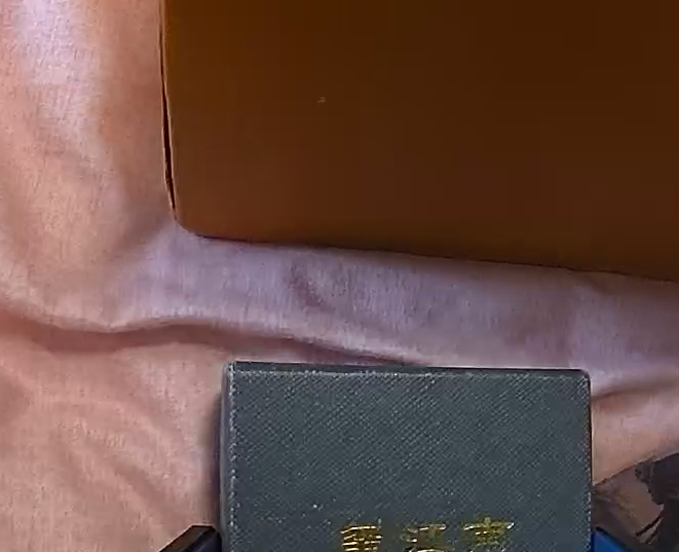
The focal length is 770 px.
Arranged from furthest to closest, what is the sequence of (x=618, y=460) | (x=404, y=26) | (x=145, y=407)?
(x=618, y=460) > (x=145, y=407) > (x=404, y=26)

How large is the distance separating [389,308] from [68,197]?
8.1 centimetres

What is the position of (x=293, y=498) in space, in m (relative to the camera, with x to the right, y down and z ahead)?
(-0.008, 0.038, 0.129)

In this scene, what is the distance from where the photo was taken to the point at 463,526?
0.131m

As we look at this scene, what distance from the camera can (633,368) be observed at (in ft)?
0.614

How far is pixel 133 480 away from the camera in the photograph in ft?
0.497

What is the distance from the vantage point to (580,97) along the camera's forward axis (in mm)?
124

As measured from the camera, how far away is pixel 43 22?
0.180 metres

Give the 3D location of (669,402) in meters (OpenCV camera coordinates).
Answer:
(0.087, 0.033, 0.188)

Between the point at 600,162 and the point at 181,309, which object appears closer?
the point at 600,162

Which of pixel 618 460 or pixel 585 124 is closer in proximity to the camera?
pixel 585 124

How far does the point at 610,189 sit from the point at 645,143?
2.0 cm

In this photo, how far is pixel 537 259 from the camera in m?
0.190

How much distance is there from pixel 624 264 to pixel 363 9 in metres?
0.117

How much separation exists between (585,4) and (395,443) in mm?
80

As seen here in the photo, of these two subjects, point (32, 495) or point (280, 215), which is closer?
point (32, 495)

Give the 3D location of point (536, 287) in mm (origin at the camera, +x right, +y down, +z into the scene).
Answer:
(50, 2, 190)

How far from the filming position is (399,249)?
0.186 metres

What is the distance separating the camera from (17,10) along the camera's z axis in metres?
0.179

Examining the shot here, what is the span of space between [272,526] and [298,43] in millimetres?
80

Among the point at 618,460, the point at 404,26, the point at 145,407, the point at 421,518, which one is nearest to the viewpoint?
the point at 404,26

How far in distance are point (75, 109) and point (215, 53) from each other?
78mm

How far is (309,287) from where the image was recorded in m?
0.176
